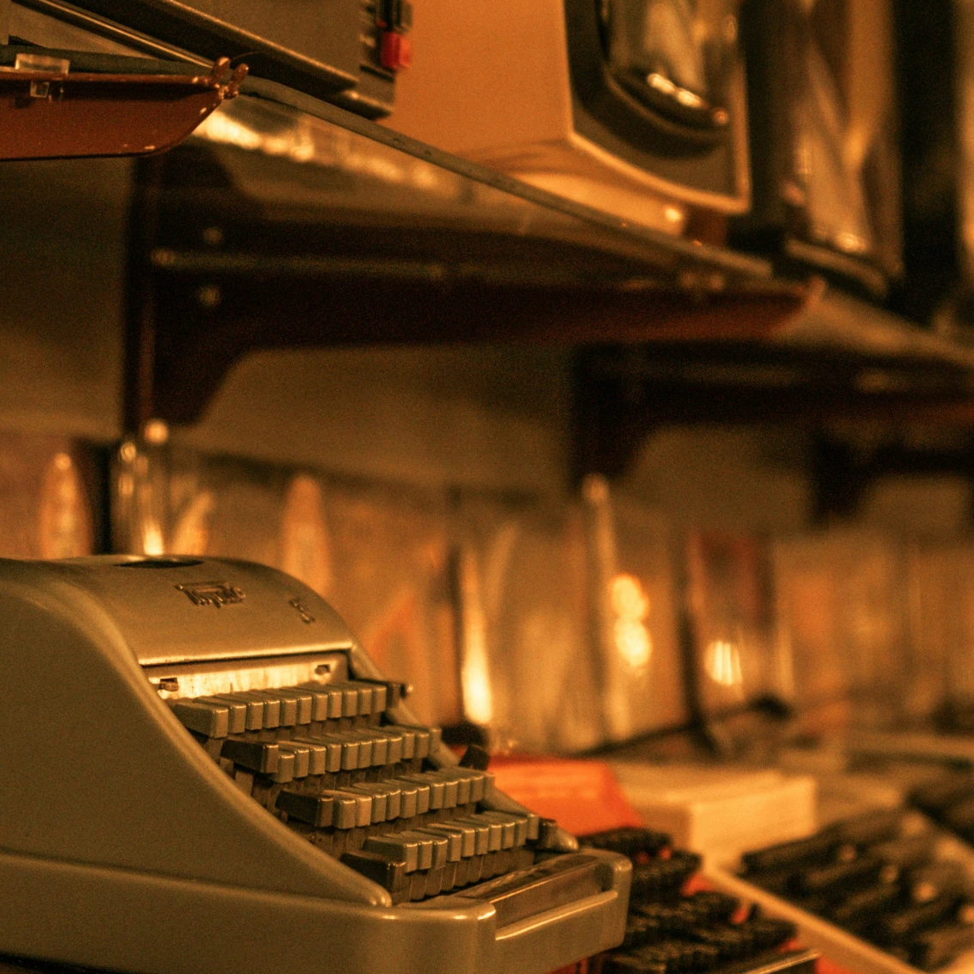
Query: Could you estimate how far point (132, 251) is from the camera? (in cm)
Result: 142 cm
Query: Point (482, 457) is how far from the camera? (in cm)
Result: 179 cm
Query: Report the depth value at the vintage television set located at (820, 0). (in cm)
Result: 164 cm
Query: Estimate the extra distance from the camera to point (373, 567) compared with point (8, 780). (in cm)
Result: 61 cm
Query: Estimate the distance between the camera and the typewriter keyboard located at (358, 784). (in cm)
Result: 105 cm
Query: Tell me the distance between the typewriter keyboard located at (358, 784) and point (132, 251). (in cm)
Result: 45 cm
